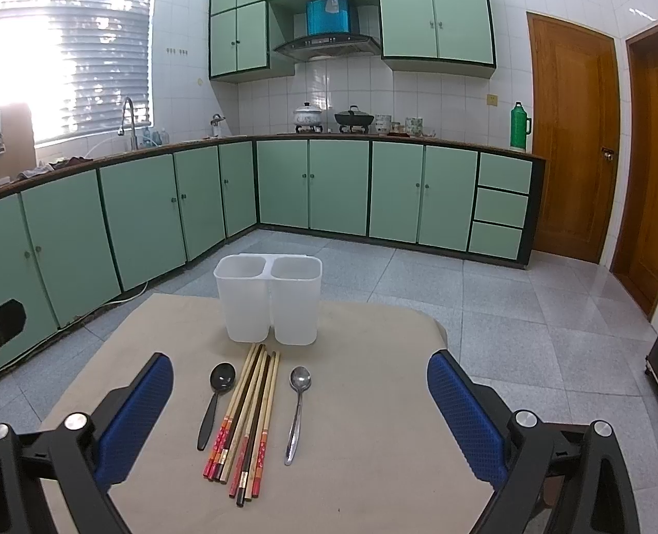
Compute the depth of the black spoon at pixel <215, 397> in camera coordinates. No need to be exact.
0.4 m.
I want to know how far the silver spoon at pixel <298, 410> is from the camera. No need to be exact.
0.4 m.
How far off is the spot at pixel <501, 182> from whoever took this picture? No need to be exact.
1.8 m.
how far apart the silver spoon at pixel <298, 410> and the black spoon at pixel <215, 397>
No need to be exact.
0.1 m.
